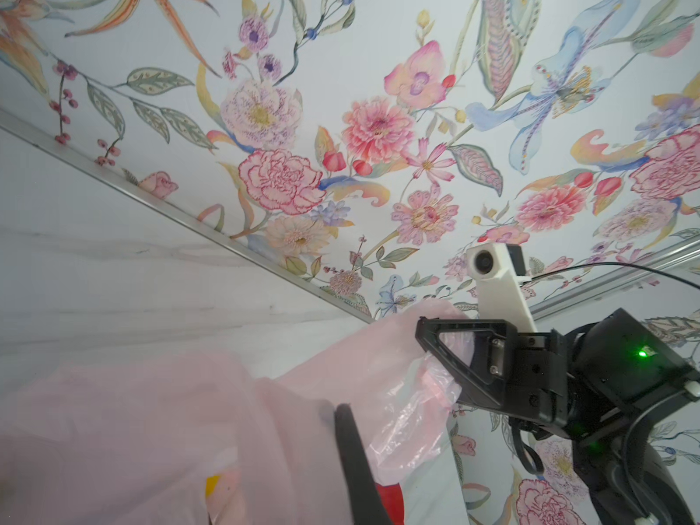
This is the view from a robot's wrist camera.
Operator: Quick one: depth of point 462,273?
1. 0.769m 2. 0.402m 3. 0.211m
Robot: 1.
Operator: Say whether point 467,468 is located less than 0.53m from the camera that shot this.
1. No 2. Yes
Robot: 1.
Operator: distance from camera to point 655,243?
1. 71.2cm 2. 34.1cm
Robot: 1.
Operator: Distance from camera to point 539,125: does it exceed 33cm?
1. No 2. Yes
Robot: 2.
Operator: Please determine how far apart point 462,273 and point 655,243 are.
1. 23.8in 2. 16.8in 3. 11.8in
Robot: 2.
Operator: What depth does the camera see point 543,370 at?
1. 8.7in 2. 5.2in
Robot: 1.
